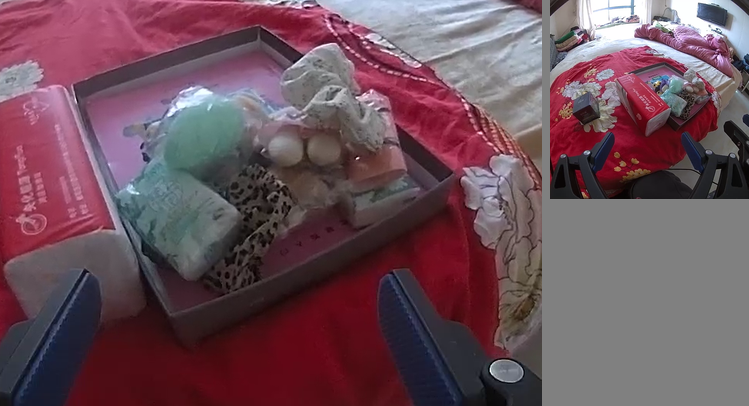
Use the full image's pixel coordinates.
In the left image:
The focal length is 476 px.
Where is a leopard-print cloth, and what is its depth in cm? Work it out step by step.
Pixel: (253, 232)
Endpoints: (240, 288), (266, 168)
Apparent size = sqrt((266 - 240)**2 + (288 - 168)**2) = 123 px
Actual size ~ 7.8 cm
Distance from the camera = focal length * actual size / apparent size = 476 * 7.8 / 123 = 30.2 cm
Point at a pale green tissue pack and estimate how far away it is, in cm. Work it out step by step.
Pixel: (180, 216)
Endpoints: (139, 175), (220, 259)
Apparent size = sqrt((220 - 139)**2 + (259 - 175)**2) = 117 px
Actual size ~ 7.6 cm
Distance from the camera = focal length * actual size / apparent size = 476 * 7.6 / 117 = 30.9 cm
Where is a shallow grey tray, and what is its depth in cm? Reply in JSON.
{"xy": [305, 266], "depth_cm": 28.0}
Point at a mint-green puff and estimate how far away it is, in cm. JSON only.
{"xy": [203, 127], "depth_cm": 29.9}
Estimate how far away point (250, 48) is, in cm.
53.7
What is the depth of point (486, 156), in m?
0.370
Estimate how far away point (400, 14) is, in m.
0.604
